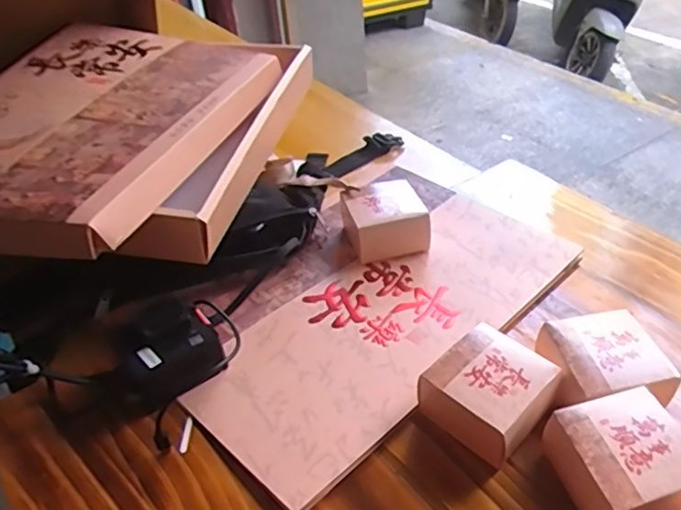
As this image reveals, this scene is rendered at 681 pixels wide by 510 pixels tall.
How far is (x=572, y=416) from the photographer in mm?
420

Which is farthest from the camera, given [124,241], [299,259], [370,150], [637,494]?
[370,150]

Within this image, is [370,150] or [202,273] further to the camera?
[370,150]

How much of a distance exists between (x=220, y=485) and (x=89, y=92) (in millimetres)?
482

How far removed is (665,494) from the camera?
1.206 ft

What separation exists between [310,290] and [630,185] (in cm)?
204.7

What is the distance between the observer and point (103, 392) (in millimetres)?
535

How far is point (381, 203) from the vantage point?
0.676m

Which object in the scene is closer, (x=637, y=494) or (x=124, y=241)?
(x=637, y=494)

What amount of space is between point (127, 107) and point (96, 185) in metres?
0.155

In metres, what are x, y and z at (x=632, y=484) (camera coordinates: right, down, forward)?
(0.202, 0.160, 0.373)

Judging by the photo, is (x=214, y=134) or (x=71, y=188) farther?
(x=214, y=134)

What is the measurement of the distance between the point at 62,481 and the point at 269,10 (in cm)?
248.4

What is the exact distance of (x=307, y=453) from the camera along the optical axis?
475 millimetres

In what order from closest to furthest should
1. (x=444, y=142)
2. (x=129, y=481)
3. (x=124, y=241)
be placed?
(x=129, y=481)
(x=124, y=241)
(x=444, y=142)

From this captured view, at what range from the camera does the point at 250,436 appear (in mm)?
496

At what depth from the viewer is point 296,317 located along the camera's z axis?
615 mm

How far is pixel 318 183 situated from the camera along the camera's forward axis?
76.3cm

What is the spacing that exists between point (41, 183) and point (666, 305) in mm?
637

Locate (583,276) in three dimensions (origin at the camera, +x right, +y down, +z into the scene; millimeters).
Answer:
(281, 25, 637)

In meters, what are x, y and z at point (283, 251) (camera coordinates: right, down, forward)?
(-0.056, -0.003, 0.614)

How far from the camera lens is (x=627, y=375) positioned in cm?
44.7

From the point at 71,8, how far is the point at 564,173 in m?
1.964
